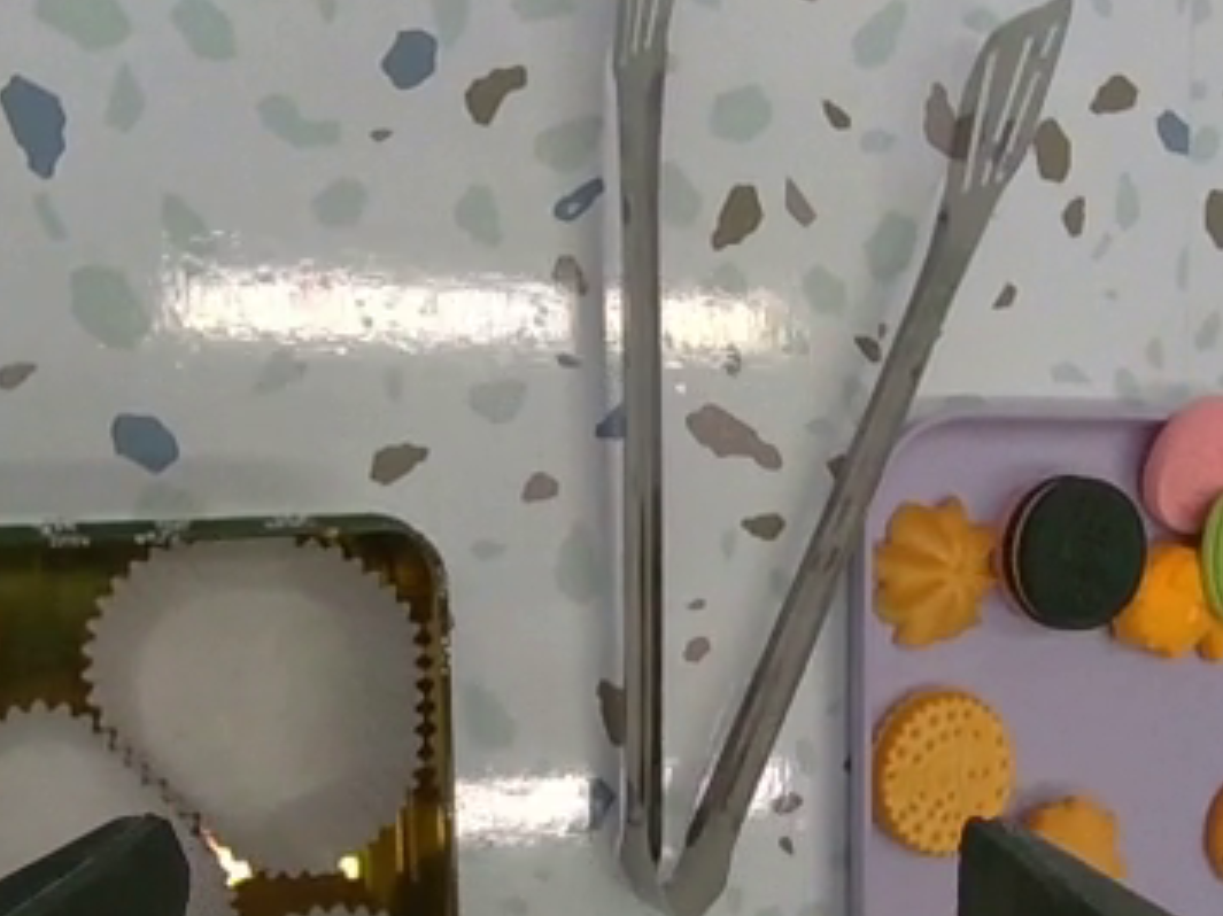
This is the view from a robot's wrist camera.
After a top-bottom mirror of this image, would the orange flower cookie at pixel (935, 552) sit in the left or right half? Return JSON.
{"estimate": "right"}
Once the photo is flipped top to bottom, which side of the frame holds the orange flower cookie at pixel (935, 552), left or right? Return JSON.
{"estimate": "right"}
